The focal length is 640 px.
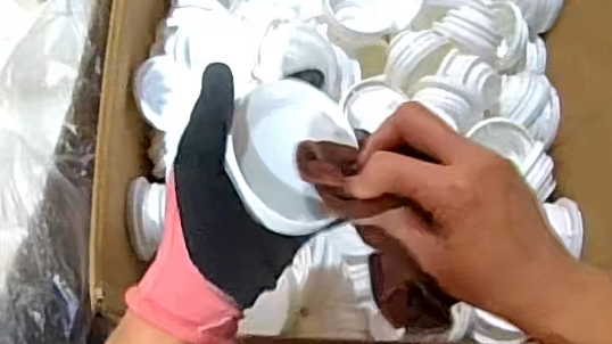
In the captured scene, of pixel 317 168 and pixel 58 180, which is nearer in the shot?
pixel 317 168

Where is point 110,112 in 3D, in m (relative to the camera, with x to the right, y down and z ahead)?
(-0.175, -0.054, 0.576)

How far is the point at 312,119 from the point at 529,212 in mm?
140

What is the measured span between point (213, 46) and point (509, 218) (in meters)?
0.43

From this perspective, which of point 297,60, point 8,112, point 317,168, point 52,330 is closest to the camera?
point 317,168

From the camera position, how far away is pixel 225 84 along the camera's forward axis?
35.3 centimetres

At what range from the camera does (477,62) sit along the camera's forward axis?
0.67 metres

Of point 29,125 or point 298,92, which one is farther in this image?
point 29,125

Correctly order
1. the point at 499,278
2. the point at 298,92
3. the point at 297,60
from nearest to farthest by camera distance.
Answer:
1. the point at 499,278
2. the point at 298,92
3. the point at 297,60

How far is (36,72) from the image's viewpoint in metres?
0.56

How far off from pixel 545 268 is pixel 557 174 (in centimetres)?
38.5

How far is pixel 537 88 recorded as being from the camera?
0.70 meters

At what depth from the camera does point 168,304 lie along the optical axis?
1.074 feet

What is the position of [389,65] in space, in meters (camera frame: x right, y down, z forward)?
(0.088, -0.112, 0.676)

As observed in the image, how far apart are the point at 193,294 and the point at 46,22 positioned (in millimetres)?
355

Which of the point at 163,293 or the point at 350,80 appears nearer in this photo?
the point at 163,293

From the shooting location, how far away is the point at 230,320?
0.34 meters

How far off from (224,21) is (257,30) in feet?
0.12

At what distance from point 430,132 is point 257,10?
15.58 inches

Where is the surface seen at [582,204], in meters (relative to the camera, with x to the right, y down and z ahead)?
(0.261, 0.031, 0.606)

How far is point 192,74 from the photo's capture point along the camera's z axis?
67.1 centimetres

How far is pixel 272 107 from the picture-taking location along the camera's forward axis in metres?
0.39

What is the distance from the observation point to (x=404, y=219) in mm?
349
